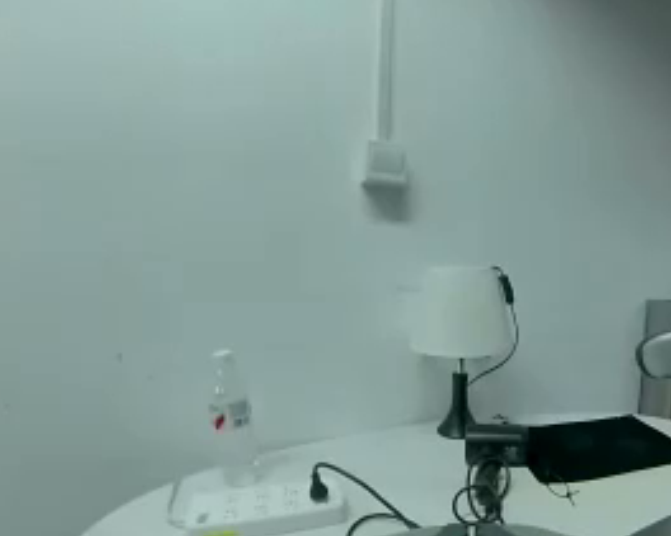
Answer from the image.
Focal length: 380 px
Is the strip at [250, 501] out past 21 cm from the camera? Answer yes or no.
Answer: Yes.
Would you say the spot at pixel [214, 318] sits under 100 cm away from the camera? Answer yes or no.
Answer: Yes.
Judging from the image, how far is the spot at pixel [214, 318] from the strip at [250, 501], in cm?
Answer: Around 34.6 cm.
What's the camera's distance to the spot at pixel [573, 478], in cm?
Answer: Around 46.9 cm.
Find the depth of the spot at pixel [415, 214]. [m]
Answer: Around 0.843 m.
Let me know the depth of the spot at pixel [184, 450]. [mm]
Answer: Around 711 mm.
